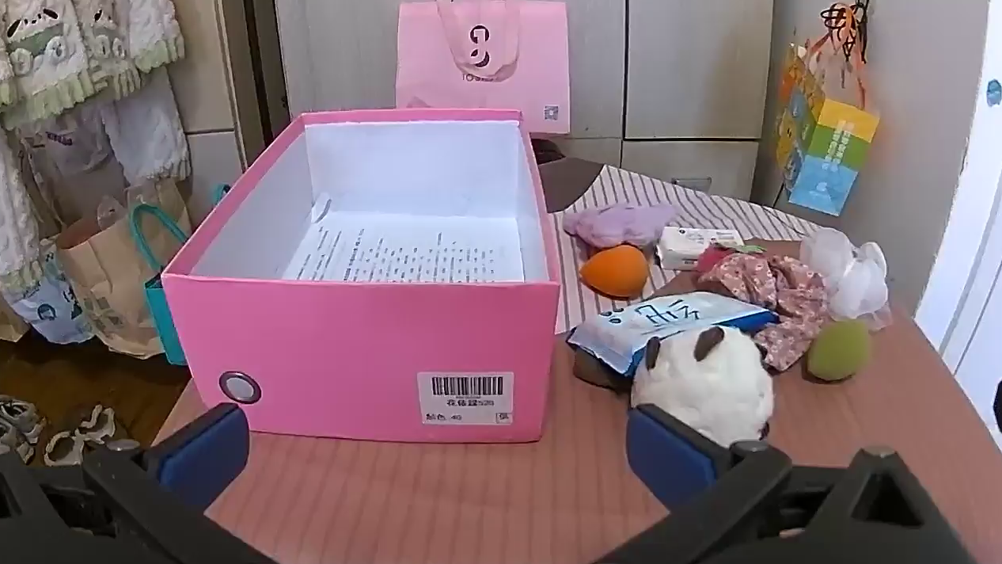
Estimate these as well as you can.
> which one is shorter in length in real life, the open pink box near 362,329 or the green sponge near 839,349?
green sponge
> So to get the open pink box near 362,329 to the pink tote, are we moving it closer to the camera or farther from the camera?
farther
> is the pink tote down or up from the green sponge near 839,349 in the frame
up
